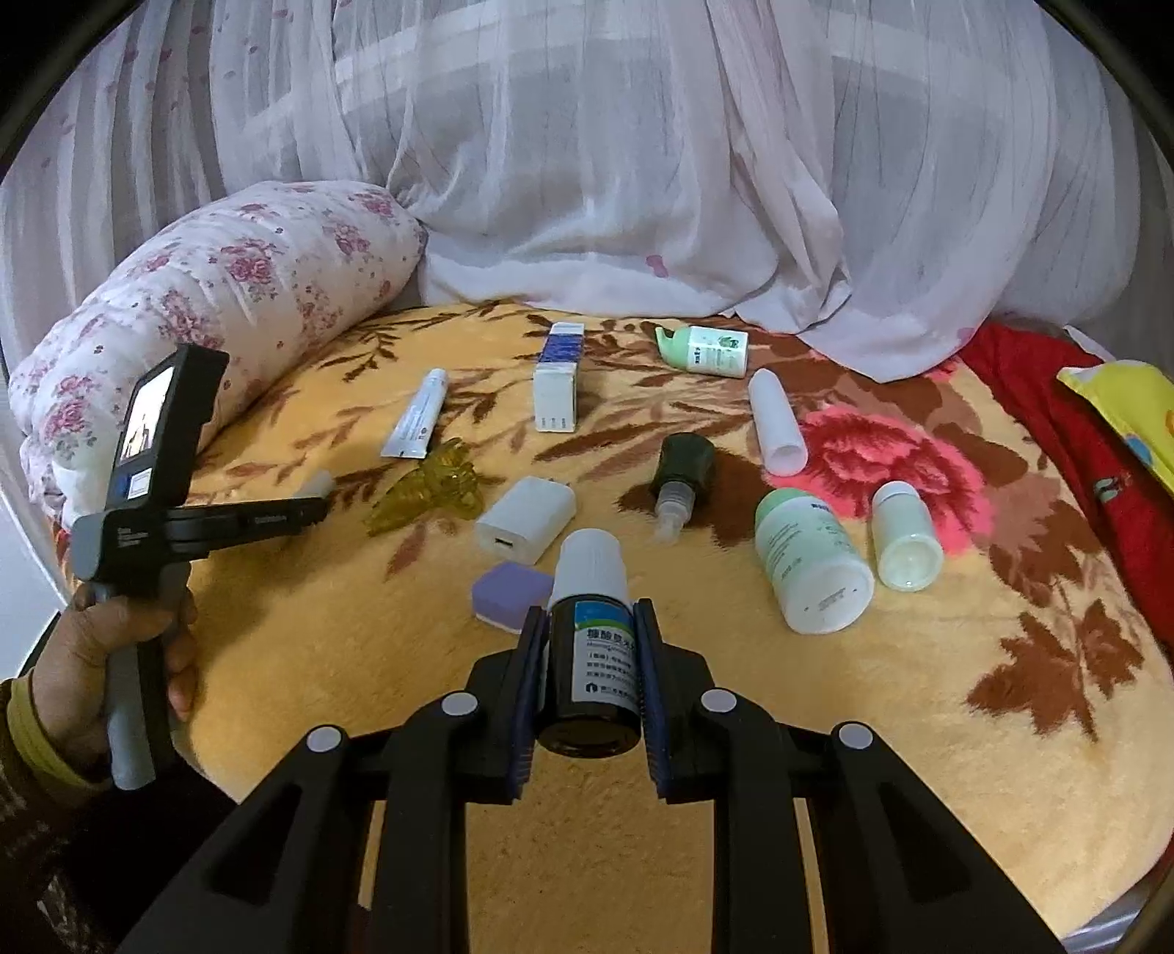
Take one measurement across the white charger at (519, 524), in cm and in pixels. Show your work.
Actual span ~ 5.8 cm
Opposite edges: (495, 555), (555, 481)
Apparent span = sqrt((555 - 495)**2 + (555 - 481)**2) = 95 px
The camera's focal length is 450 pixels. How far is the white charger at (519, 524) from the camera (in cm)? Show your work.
Depth = focal length * actual span / apparent span = 450 * 5.8 / 95 = 27.5 cm
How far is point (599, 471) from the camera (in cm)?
30.9
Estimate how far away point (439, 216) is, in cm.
57.1
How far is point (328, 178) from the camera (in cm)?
52.9
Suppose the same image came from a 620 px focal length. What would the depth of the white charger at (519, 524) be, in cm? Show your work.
Depth = focal length * actual span / apparent span = 620 * 5.8 / 95 = 37.9 cm
